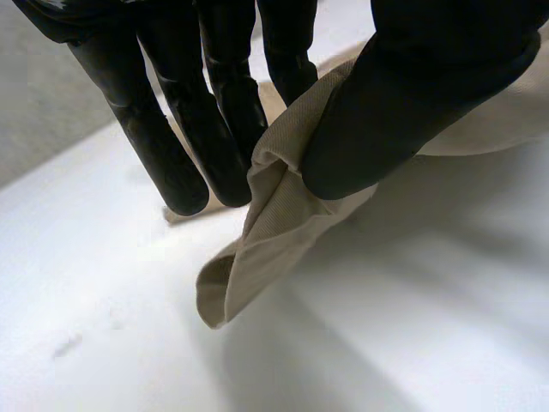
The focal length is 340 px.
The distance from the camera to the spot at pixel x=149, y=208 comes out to 47.4 cm.
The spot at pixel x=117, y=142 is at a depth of 67.7 cm.
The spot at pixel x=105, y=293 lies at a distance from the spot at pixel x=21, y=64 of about 54.4 cm.
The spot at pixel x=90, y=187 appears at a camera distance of 57.3 cm.
